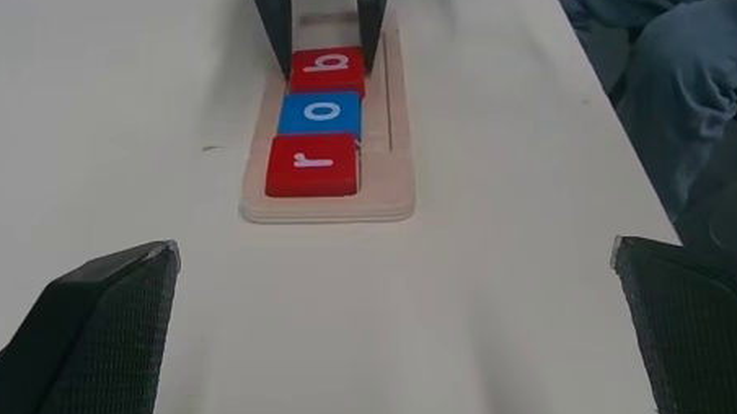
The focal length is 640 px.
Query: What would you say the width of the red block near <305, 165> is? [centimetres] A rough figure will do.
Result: 3 cm.
